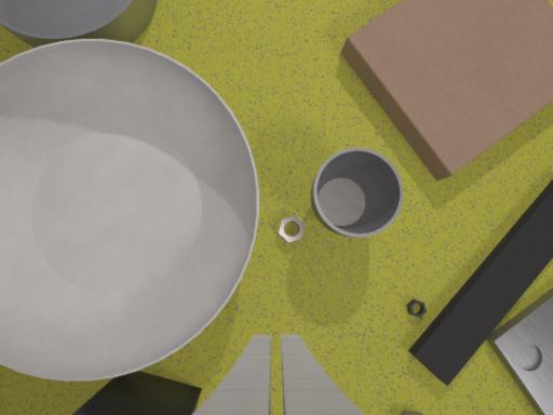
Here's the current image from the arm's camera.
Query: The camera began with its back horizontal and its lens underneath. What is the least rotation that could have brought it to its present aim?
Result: 6°.
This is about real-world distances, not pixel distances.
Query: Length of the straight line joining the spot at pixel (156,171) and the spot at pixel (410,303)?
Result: 234mm.
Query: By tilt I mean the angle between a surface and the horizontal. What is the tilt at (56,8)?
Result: 0°.
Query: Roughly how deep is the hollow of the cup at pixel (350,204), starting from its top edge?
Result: 57mm.
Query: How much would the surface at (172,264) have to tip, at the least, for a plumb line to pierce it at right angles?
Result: 1°.
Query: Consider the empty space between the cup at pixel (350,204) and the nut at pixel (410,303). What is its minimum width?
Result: 74mm.
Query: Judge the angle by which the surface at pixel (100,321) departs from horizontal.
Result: 34°.
